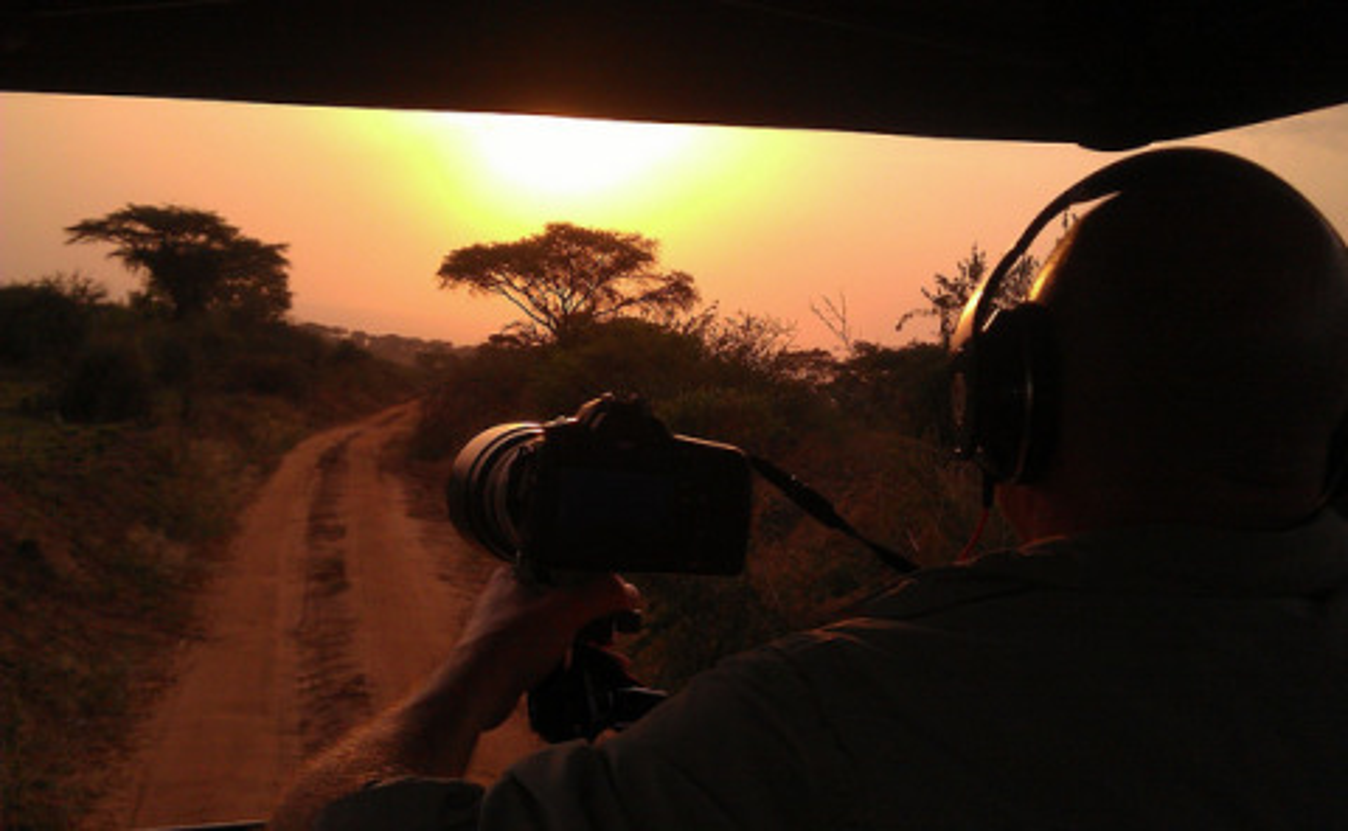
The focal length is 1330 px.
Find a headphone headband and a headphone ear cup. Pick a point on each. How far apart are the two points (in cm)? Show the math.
Headphone headband: pixel (1023, 332), depth ≈ 67.6 cm
Headphone ear cup: pixel (1015, 394), depth ≈ 70.5 cm
Offset in the image plane ≈ 3.1 cm
Depth offset = 70.5 - 67.6 = 2.9 cm
Total distance = √(offset in the image plane² + depth offset²) = √(3.1² + 2.9²) = 4.2 cm
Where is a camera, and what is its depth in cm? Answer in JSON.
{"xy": [605, 495], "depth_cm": 69.5}
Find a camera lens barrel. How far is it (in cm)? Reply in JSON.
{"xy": [490, 487], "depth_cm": 77.6}
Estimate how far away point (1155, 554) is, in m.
0.573
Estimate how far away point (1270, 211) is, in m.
0.602
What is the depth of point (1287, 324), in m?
0.589
